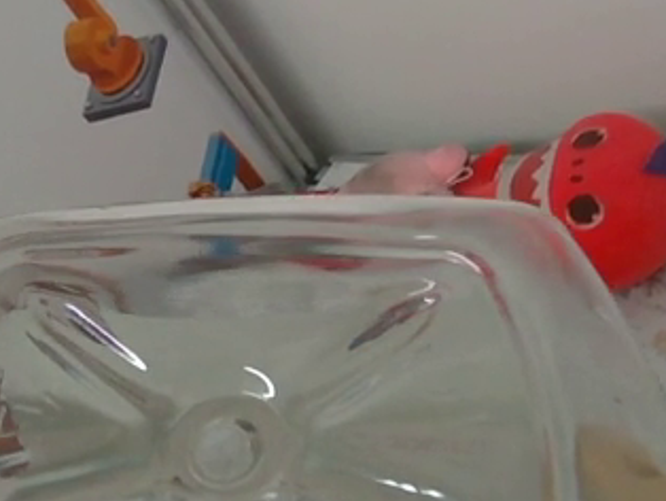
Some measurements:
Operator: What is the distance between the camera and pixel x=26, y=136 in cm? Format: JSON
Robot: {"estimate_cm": 75.4}
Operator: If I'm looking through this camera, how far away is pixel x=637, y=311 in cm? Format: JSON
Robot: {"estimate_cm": 59.3}
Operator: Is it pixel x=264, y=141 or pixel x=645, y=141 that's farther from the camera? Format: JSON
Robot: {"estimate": "pixel x=264, y=141"}
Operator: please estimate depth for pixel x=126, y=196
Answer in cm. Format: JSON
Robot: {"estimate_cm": 83.7}
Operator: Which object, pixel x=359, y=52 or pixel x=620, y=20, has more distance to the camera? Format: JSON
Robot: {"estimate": "pixel x=359, y=52"}
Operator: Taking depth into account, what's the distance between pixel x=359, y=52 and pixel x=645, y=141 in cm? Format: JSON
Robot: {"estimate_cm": 34.8}
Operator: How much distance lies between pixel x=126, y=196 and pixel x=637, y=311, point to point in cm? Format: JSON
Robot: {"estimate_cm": 49.0}
